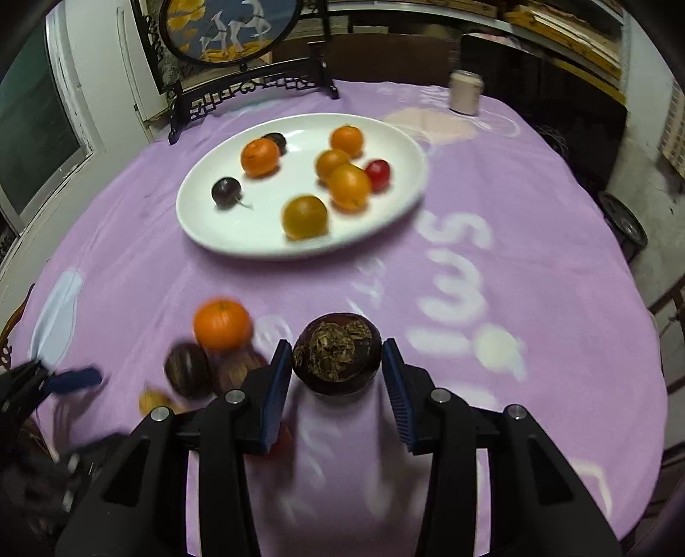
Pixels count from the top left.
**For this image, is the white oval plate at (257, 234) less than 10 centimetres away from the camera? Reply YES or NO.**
NO

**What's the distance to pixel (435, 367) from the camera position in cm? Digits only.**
14.7

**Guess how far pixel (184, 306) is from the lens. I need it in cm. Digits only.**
18.6

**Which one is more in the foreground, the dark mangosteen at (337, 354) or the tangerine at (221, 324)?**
dark mangosteen

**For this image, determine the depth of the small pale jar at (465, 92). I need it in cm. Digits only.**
36.1

